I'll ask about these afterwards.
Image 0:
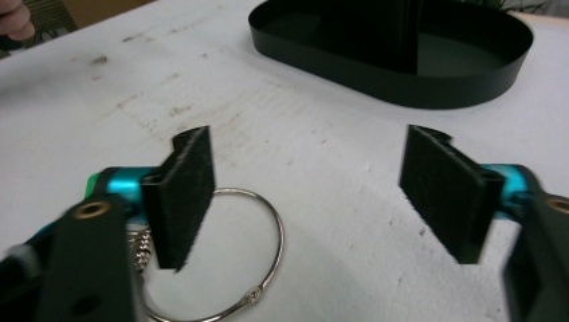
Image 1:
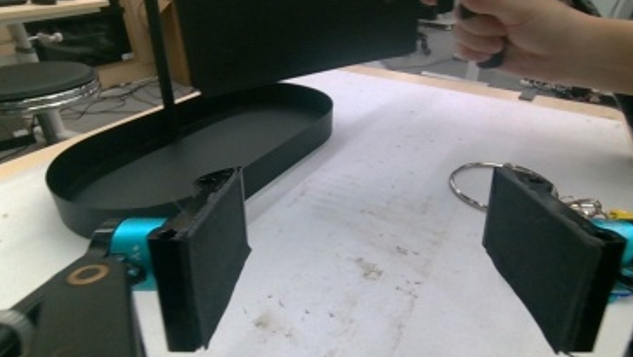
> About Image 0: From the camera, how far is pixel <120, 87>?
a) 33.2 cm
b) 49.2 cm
a)
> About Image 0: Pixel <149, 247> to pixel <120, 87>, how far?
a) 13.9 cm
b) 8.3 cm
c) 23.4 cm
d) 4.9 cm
c)
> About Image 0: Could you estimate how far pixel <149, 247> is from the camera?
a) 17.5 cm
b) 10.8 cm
a)
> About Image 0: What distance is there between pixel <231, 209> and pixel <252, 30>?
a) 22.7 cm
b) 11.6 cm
a)
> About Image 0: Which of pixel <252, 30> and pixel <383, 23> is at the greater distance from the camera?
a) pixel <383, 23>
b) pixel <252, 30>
b)
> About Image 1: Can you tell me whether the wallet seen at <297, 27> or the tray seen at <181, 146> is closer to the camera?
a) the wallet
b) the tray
a)
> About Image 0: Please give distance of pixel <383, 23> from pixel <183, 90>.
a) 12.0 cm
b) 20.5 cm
b)
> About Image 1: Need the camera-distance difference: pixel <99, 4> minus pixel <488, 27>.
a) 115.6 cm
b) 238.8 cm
a)
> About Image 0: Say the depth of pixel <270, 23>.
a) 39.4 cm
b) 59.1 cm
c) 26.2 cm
a)
